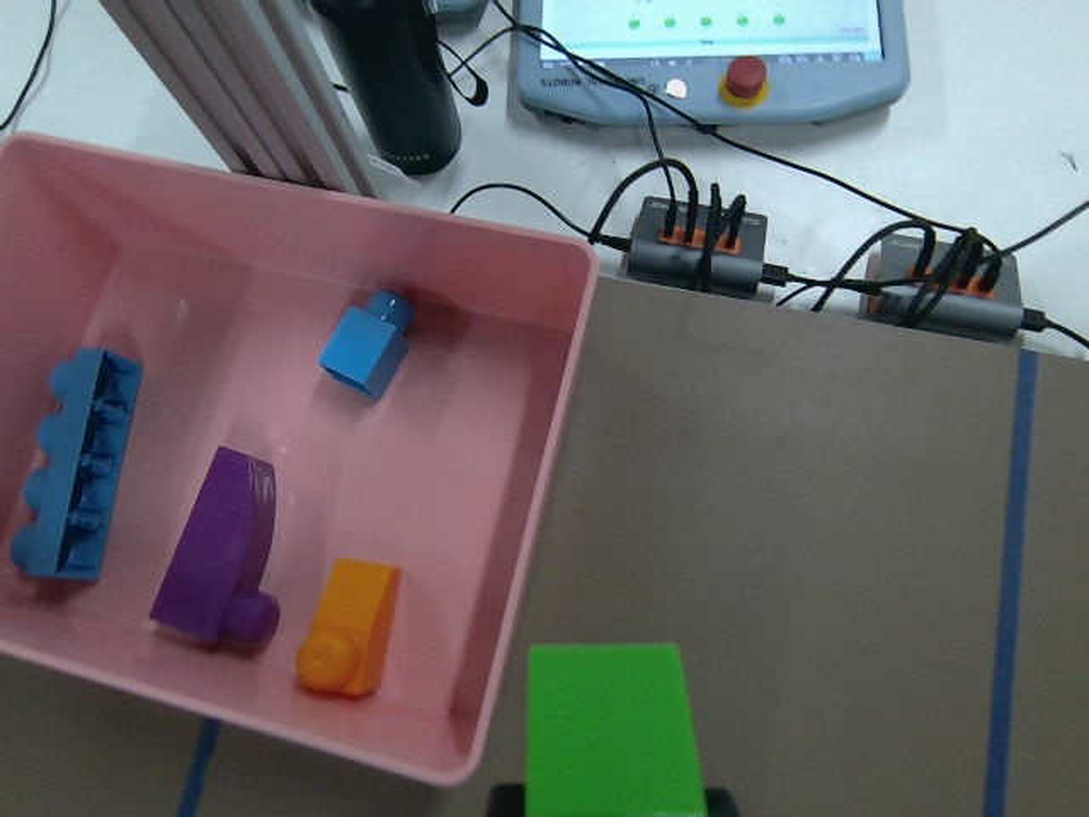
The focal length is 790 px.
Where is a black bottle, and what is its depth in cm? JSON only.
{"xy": [400, 84], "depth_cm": 53.0}
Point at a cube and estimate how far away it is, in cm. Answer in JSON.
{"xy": [613, 729], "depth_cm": 15.3}
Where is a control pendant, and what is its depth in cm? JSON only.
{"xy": [717, 51], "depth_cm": 61.2}
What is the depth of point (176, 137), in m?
0.664
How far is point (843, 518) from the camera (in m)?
0.429
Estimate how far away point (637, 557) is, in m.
0.429
